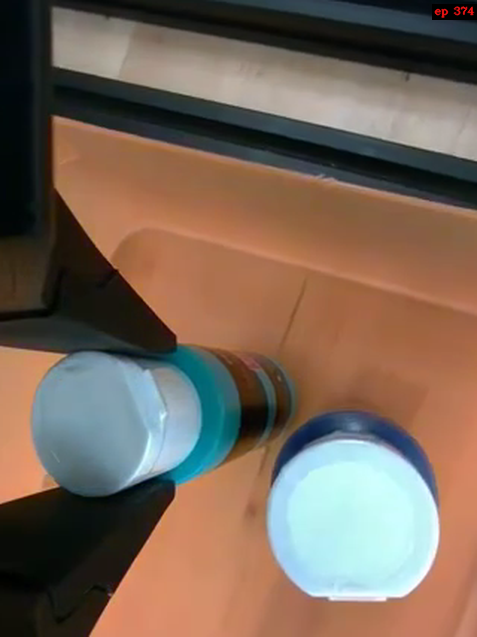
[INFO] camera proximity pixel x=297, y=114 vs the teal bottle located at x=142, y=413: the teal bottle located at x=142, y=413
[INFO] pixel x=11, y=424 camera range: 20.1 cm
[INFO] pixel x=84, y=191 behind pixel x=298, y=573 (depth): 13.5 cm
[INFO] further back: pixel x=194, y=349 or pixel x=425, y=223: pixel x=425, y=223
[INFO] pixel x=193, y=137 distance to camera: 19.6 cm
